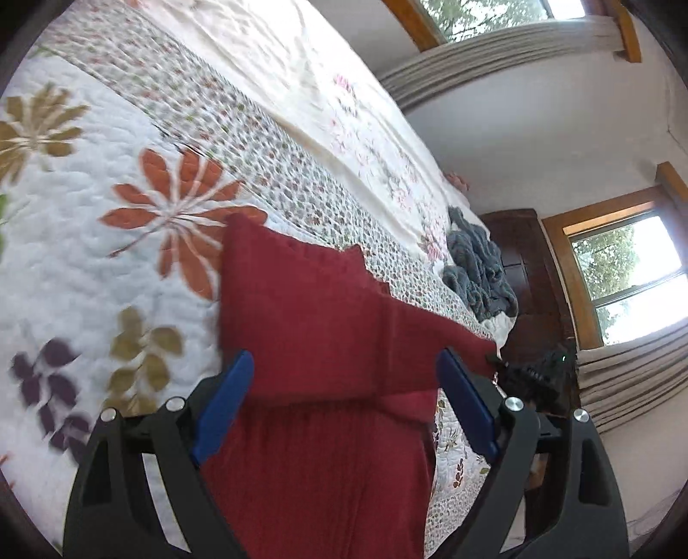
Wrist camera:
(1) Does pixel (212, 487) appear deeper in the image than pixel (332, 417)? Format: JSON
Solution: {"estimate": false}
(2) Is pixel (362, 221) located more distant from the camera compared to pixel (293, 305)? Format: JSON
Solution: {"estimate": true}
(3) Estimate the true distance between pixel (332, 417) and pixel (289, 379). Use m. Format: JSON
Solution: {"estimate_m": 0.081}
(4) How far away does pixel (342, 435) sit from the point where this was shot, in m? Format: JSON
Solution: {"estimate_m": 0.268}
(5) How far is pixel (198, 109) from me, looking through this camera, in m? Format: JSON
Solution: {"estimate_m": 0.226}
(6) How far away does pixel (289, 379) sit from the point where this was shot, in m? Format: JSON
Solution: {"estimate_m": 0.227}
(7) Kindly provide the distance between pixel (293, 305) and pixel (212, 487). Use m. Format: JSON
Solution: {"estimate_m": 0.186}
